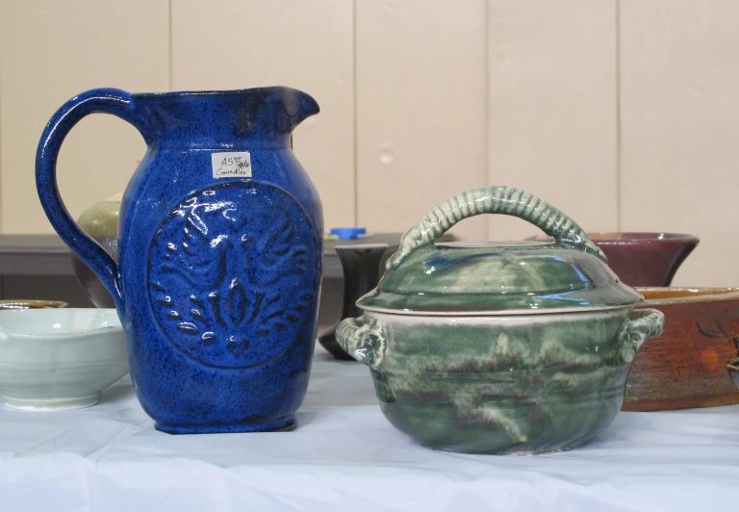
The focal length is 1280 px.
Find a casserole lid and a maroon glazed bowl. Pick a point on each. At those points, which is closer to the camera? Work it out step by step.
Casserole lid: at (497, 265), depth ≈ 84.4 cm
Maroon glazed bowl: at (645, 255), depth ≈ 115.2 cm
Comparison: 84.4 < 115.2
Answer: casserole lid
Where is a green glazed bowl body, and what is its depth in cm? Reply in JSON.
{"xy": [499, 376], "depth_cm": 83.6}
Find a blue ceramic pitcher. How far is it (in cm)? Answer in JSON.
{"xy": [209, 252], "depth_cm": 90.7}
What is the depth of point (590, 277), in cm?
85.9
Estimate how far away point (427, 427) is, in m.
0.865
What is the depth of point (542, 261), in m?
0.848
